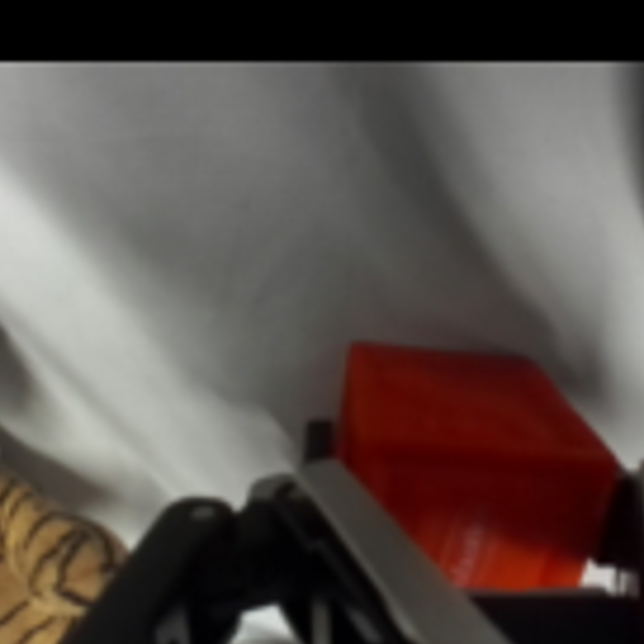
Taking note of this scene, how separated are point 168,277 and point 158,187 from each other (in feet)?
0.076

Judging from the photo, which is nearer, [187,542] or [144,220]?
[187,542]

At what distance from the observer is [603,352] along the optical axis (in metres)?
0.164

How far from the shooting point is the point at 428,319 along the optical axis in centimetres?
16.0

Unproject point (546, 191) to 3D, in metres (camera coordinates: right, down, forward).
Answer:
(0.058, -0.033, 0.150)

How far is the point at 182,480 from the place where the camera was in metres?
0.176

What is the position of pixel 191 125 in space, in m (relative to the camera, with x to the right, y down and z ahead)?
(-0.032, -0.048, 0.145)

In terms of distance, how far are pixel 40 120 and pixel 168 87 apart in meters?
0.033

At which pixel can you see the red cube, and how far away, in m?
[466, 466], 0.115 m

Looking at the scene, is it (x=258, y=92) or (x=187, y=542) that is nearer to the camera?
(x=187, y=542)

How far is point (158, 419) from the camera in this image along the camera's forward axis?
16.9 cm

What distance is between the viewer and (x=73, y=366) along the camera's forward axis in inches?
6.45

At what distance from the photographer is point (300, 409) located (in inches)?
6.64

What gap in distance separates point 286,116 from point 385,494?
0.306ft

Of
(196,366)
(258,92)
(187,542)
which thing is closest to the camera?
(187,542)

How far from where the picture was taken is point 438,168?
148 mm

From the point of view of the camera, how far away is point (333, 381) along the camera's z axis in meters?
0.166

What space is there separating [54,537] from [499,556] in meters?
0.106
